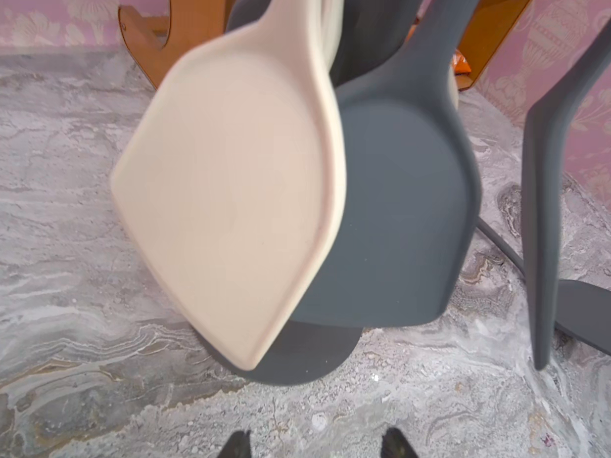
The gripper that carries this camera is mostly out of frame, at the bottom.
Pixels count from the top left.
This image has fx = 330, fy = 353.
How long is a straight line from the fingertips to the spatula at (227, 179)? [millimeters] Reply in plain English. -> Straight-line range from the fingertips to the spatula at (227, 179): 82 millimeters.
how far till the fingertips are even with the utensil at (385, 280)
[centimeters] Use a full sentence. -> The utensil at (385, 280) lies ahead of the gripper tips, along the gripper axis, by 5.7 centimeters.
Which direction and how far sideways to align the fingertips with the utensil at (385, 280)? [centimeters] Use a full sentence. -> Measured left/right from the fingertips, the utensil at (385, 280) sits 2.8 centimeters to the right.
